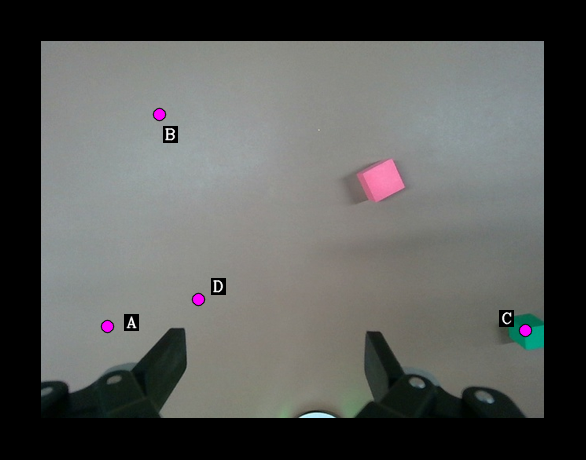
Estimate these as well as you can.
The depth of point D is 67 cm.
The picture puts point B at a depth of 60 cm.
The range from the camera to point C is 62 cm.
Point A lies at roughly 69 cm from the camera.
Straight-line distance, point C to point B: 86 cm.
